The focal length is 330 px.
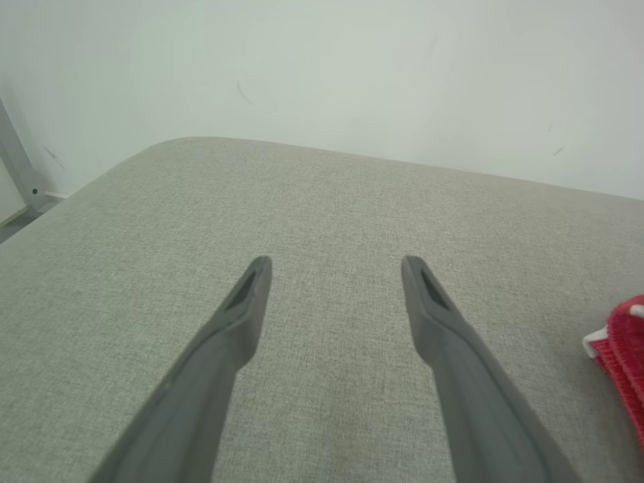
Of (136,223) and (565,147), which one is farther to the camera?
(565,147)

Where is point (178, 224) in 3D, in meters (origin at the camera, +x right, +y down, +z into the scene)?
(-0.118, -0.014, 0.272)

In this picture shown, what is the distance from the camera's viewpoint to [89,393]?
16.7 centimetres

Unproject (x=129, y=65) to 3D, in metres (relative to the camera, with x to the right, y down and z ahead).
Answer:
(-0.333, -0.304, 0.557)

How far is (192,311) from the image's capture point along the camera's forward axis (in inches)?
8.07

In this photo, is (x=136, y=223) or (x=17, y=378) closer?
(x=17, y=378)

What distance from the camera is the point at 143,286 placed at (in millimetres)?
220

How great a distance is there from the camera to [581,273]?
0.246 metres

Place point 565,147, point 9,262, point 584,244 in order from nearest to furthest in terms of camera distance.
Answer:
point 9,262 < point 584,244 < point 565,147

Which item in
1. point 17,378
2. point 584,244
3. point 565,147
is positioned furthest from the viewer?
point 565,147

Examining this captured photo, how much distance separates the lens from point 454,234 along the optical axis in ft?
0.903

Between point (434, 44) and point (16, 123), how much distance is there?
80.2 cm

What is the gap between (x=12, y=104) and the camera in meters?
0.624

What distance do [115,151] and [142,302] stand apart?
0.584 meters

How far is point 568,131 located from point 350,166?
1.351 ft

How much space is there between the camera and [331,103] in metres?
0.549

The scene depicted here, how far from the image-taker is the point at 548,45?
0.455 m

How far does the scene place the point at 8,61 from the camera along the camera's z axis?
57.8 cm

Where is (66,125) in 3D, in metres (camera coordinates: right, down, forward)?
(-0.502, -0.227, 0.638)

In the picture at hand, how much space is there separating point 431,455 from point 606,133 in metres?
0.618

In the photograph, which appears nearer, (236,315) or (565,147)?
(236,315)

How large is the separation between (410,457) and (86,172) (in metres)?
0.806

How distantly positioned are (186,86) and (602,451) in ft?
2.197
